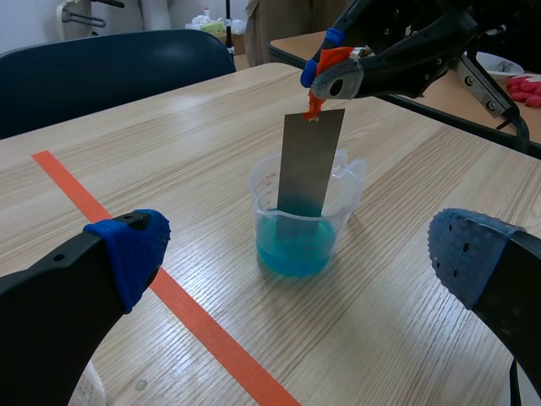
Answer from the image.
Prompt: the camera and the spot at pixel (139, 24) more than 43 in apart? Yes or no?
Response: Yes.

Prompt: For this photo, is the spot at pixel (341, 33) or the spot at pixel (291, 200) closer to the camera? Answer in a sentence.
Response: Of the spot at pixel (291, 200) and the spot at pixel (341, 33), the one nearer the lens is the spot at pixel (341, 33).

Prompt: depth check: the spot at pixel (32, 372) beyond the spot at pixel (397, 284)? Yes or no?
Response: No.

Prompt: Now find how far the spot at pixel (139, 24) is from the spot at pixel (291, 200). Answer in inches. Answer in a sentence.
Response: From the spot at pixel (291, 200) to the spot at pixel (139, 24) it is 92.8 in.

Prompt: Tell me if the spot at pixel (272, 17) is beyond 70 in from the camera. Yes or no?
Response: No.

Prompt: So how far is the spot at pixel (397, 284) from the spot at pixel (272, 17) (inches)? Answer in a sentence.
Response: The spot at pixel (272, 17) lies at a distance from the spot at pixel (397, 284) of about 45.2 in.

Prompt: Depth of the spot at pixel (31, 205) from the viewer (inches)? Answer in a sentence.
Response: The z-distance from the camera to the spot at pixel (31, 205) is 13.8 in.

